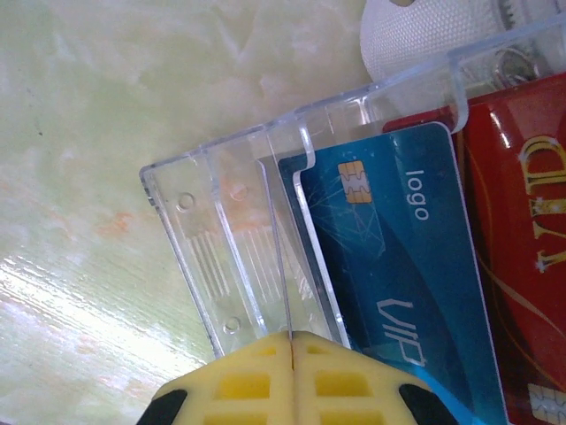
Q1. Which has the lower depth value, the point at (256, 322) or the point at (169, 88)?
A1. point at (169, 88)

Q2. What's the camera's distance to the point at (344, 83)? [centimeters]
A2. 15.4

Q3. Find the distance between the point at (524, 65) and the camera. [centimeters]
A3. 7.2

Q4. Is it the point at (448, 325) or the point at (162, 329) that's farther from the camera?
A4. point at (162, 329)

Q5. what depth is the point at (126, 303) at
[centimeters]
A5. 15.5

